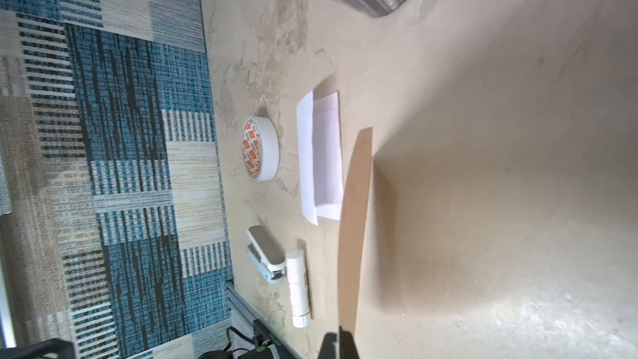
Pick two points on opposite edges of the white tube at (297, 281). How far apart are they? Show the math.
Real span ≈ 9.9 cm
Edge pixels: (293, 249), (303, 327)
Span in pixels = √((303 − 293)² + (327 − 249)²) = 79 px
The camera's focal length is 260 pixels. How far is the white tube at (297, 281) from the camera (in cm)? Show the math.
Distance from the camera = focal length × real span ÷ span in pixels = 260 × 9.9 ÷ 79 = 32.6 cm
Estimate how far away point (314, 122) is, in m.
0.293
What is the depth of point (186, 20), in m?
0.622
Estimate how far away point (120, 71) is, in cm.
55.3
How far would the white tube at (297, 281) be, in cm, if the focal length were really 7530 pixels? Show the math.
Distance from the camera = focal length × real span ÷ span in pixels = 7530 × 9.9 ÷ 79 = 943.6 cm
